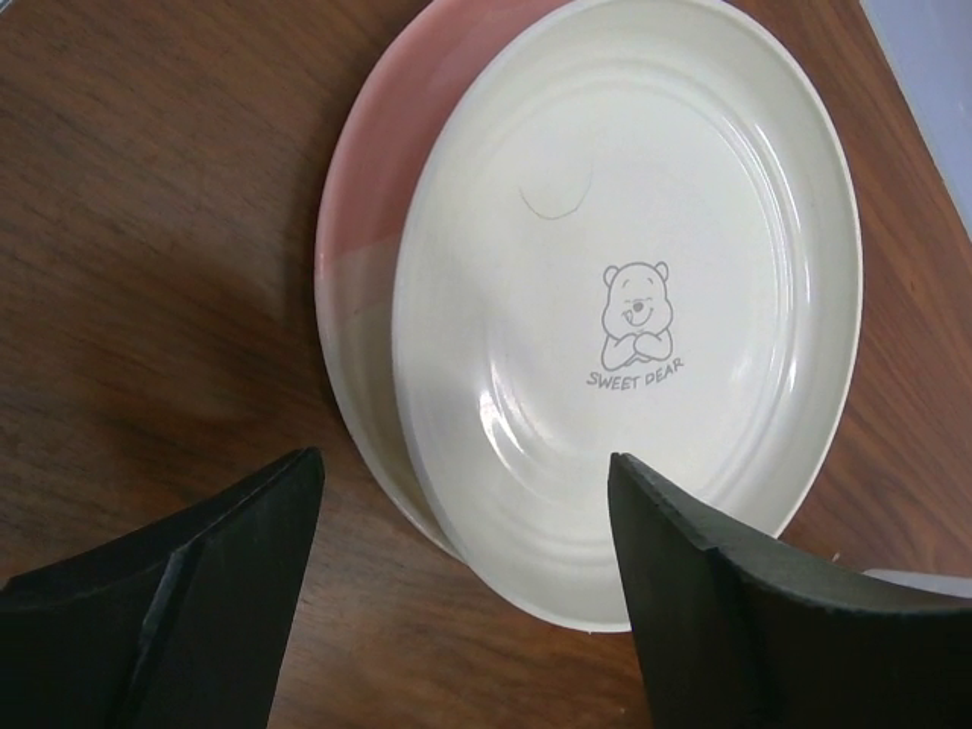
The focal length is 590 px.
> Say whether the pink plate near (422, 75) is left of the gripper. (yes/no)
yes
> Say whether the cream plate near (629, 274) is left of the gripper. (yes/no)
no
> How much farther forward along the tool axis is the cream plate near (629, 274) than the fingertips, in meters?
0.077 meters
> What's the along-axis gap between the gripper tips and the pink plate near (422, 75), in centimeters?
8.4 centimeters
